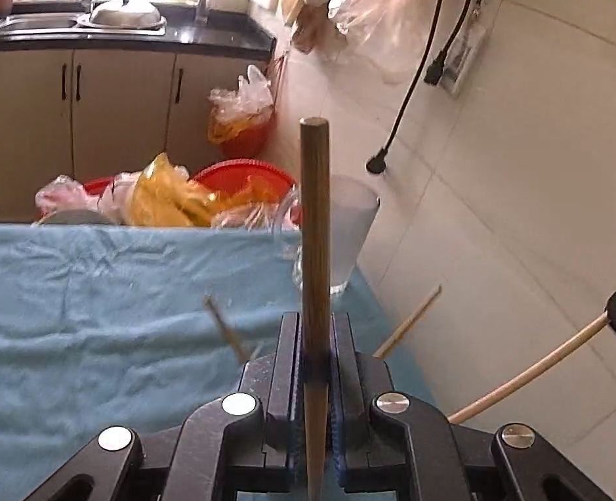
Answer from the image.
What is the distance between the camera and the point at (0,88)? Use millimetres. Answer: The point at (0,88) sits about 1019 mm away.
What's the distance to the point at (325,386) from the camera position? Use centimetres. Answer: The camera is 11.1 cm from the point at (325,386).
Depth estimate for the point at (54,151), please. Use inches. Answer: The camera is 49.5 in from the point at (54,151).
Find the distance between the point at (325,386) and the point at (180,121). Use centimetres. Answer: My estimate is 143.6 cm.
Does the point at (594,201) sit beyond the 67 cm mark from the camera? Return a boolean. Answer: false
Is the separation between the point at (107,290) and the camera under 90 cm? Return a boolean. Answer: true
